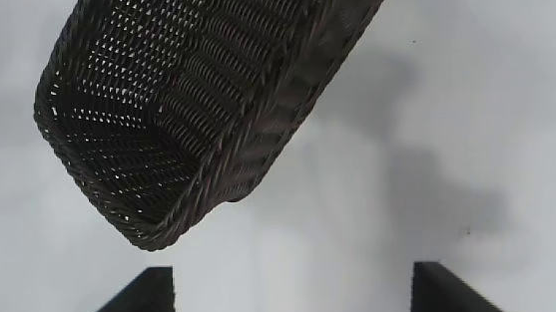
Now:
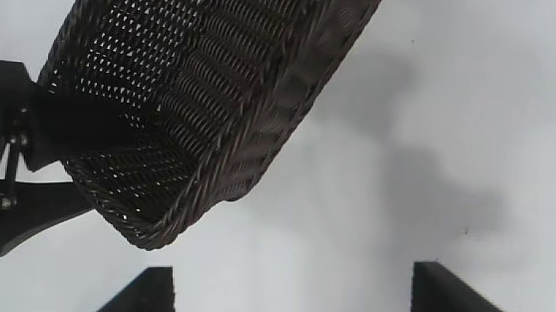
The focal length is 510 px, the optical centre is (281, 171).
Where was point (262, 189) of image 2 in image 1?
[263, 190]
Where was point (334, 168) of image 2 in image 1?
[335, 169]
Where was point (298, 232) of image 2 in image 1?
[299, 233]
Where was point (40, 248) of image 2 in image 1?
[42, 249]
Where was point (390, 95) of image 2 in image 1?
[391, 96]
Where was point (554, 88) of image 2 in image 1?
[555, 88]
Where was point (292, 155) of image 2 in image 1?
[294, 155]
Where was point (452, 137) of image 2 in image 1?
[453, 137]
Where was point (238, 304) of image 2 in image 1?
[238, 305]
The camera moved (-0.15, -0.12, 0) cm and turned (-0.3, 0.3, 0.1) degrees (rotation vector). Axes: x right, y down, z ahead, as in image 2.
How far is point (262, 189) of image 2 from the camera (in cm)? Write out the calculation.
Match in image 1: (263, 190)
Lens distortion: small
Without the rotation = (263, 190) rotated by (0.3, -0.3, -0.1) degrees = (260, 187)
Disparity in x = 260 - 262 = -2 px, too small to triangulate
Depth: about 39.2 cm
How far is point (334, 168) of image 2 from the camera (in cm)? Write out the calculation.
Match in image 1: (335, 169)
Lens distortion: small
Without the rotation = (335, 169) rotated by (0.3, -0.3, -0.1) degrees = (332, 166)
Disparity in x = 332 - 334 = -2 px, too small to triangulate
Depth: about 36.4 cm
